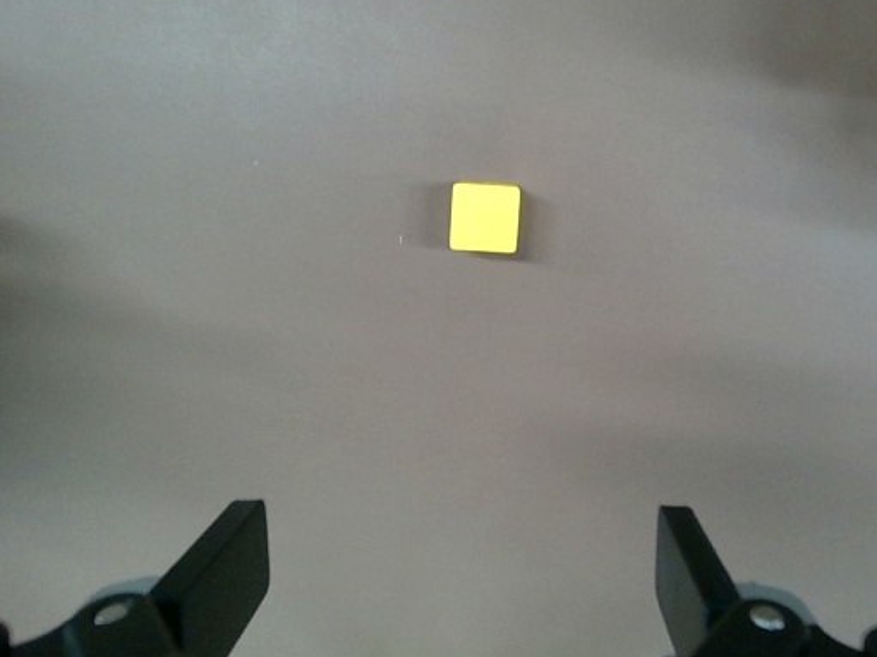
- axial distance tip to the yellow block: 34 centimeters.
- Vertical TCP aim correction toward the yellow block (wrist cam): Up.
